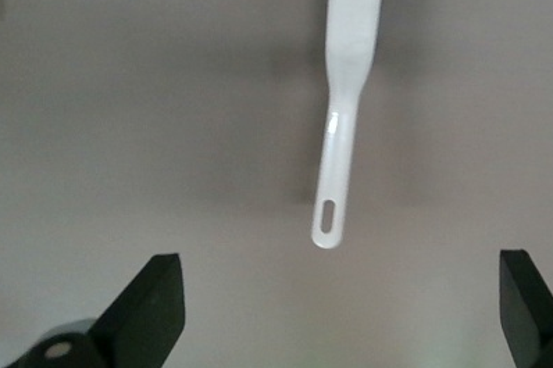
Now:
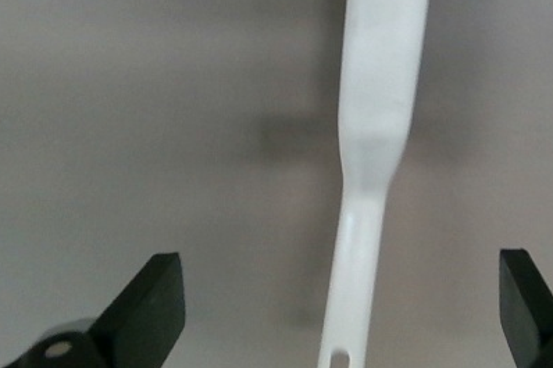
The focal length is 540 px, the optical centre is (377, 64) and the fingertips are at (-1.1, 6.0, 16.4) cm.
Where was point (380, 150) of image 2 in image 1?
[353, 70]
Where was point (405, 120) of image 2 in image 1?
[370, 48]
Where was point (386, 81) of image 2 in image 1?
[357, 25]
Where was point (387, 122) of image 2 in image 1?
[358, 50]
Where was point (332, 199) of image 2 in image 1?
[320, 106]
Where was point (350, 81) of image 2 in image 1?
[332, 25]
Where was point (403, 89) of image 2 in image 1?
[369, 29]
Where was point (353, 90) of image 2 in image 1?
[334, 31]
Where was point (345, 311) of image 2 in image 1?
[331, 176]
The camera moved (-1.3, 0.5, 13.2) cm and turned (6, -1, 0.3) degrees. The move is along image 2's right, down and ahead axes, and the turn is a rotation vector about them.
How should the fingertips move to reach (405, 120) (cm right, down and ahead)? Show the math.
In image 1: (370, 48)
Lens distortion: small
With the camera's turn undone = (370, 48) rotated by (-6, 1, -0.3) degrees = (379, 105)
Disparity in x = 379 - 405 = -26 px
Pixels from centre = 379 - 377 = 2 px
Depth = (focal length * move right - pixels from centre * move ahead) / disparity = (540 * (-1.3) - 2 * 13.2) / (-26) = (-702 - 26.4) / (-26) = -728.4 / (-26) = 28.0 cm
Right of the camera = (x - centre x) * depth / focal length = (405 - 377) * 28.0 / 540 = 1.5 cm
Down from the camera = (y - centre y) * depth / focal length = (120 - 64) * 28.0 / 540 = 2.9 cm
From the fingertips = (right, down, depth) - fingertips = (1.5, 2.9, 28.0) - (-1.1, 6.0, 16.4) = (2.6, -3.1, 11.6) cm
Is that point where the fingertips would close? no
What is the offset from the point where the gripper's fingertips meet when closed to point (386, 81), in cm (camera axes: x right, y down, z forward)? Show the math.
In image 1: (357, 25)
Lens distortion: small
With the camera's turn undone = (357, 25) rotated by (-6, 1, -0.3) degrees = (366, 82)
Disparity in x = 366 - 386 = -20 px
Pixels from centre = 366 - 377 = -11 px
Depth = (focal length * move right - pixels from centre * move ahead) / disparity = (540 * (-1.3) - (-11) * 13.2) / (-20) = (-702 - (-145.2)) / (-20) = -556.8 / (-20) = 27.8 cm
Right of the camera = (x - centre x) * depth / focal length = (386 - 377) * 27.8 / 540 = 0.5 cm
Down from the camera = (y - centre y) * depth / focal length = (81 - 64) * 27.8 / 540 = 0.9 cm
From the fingertips = (right, down, depth) - fingertips = (0.5, 0.9, 27.8) - (-1.1, 6.0, 16.4) = (1.6, -5.1, 11.4) cm
Is that point where the fingertips would close? no
